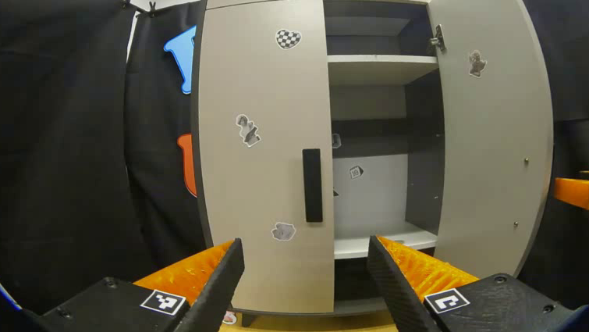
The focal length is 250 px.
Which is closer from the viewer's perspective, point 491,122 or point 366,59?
point 491,122

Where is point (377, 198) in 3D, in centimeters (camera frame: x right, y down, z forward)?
(25.6, 11.8, 74.0)

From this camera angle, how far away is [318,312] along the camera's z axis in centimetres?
51.2

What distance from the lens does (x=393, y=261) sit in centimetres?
11.9

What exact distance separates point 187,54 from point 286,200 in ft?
2.626

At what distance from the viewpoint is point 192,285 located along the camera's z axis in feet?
0.321

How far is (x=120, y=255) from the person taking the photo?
0.736 metres

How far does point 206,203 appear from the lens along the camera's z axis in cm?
46.0

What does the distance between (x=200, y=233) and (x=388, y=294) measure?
96.8 cm

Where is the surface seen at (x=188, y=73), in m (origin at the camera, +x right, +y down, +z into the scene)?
(-0.423, -0.392, 0.851)

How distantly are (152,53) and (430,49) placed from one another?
3.357 ft

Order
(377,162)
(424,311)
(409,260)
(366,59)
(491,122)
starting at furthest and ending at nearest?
(377,162)
(366,59)
(491,122)
(409,260)
(424,311)

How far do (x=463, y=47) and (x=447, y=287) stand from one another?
1.340 feet

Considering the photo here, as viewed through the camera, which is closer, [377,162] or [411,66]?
[411,66]

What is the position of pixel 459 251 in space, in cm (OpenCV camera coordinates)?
(30.5, 19.7, 37.4)

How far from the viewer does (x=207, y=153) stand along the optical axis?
440 millimetres

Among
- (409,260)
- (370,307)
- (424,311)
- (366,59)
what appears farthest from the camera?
(370,307)

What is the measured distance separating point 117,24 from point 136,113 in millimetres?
447

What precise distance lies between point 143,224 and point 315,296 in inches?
30.64

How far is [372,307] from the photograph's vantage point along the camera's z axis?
555 mm

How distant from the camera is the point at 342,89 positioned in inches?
26.74

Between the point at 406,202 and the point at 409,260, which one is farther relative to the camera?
the point at 406,202

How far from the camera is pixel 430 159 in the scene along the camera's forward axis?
21.43 inches
